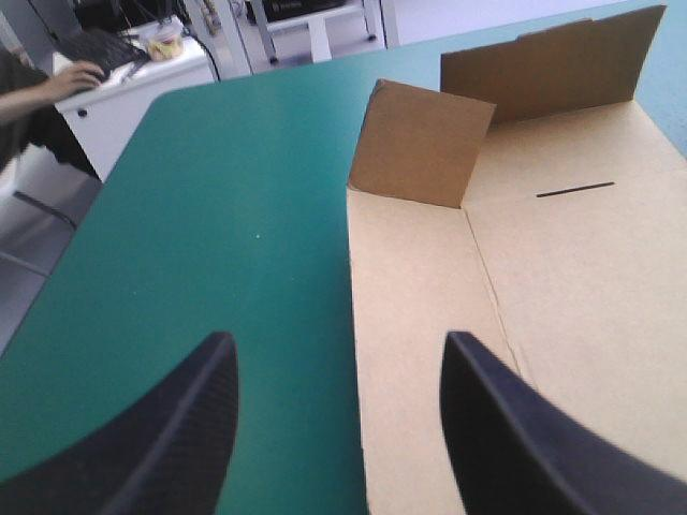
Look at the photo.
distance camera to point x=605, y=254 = 37 centimetres
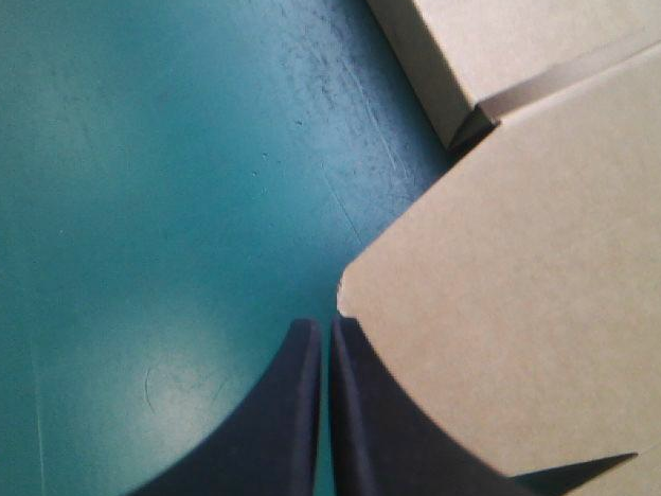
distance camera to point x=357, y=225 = 33 centimetres
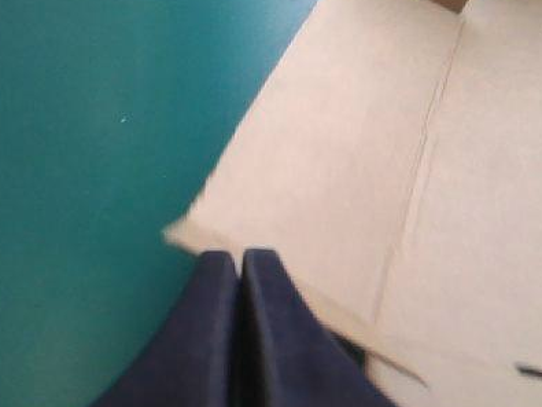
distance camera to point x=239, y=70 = 48 centimetres
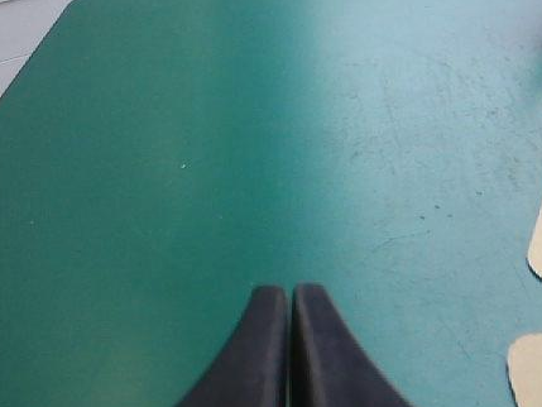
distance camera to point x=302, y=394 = 9 centimetres
